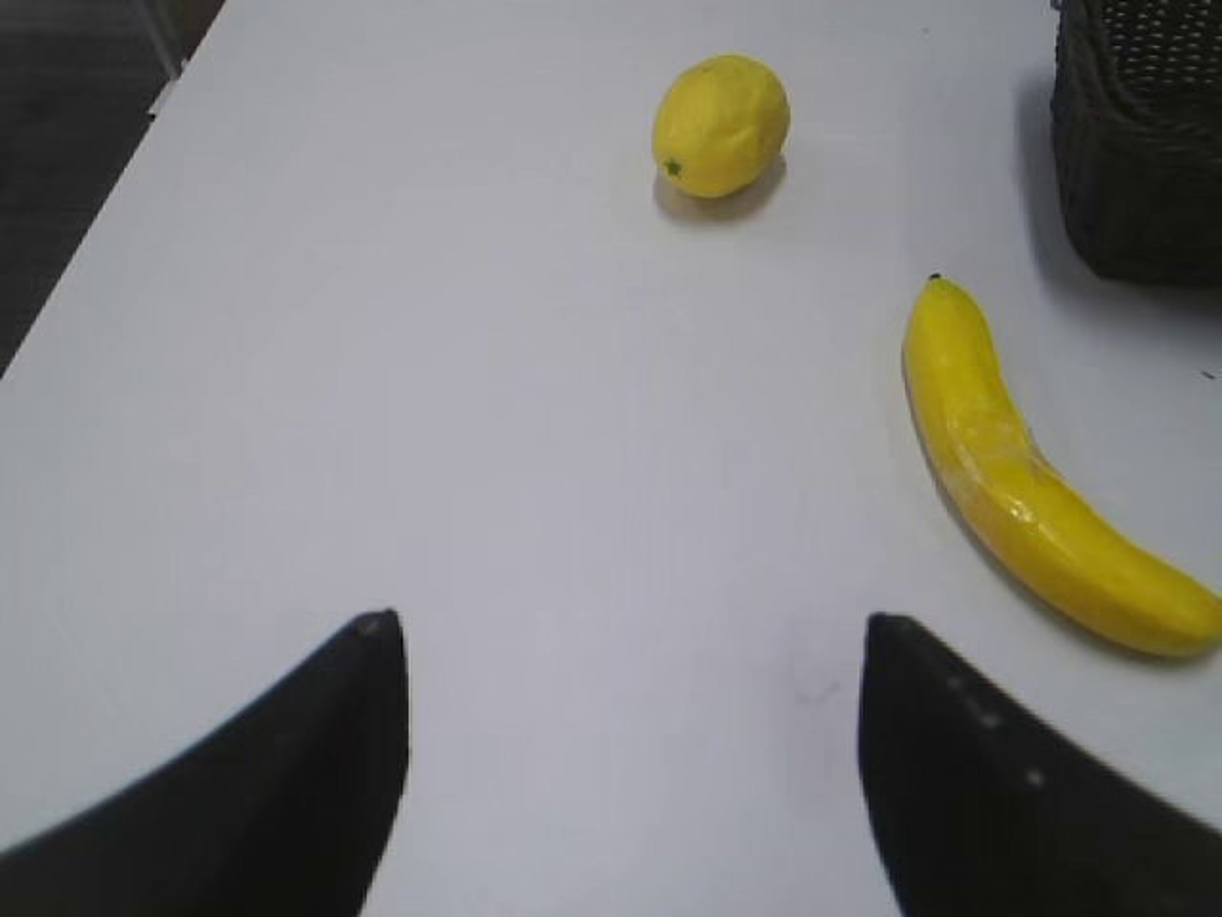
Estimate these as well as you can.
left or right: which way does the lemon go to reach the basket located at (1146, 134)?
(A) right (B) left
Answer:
A
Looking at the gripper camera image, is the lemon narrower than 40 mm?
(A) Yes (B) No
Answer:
B
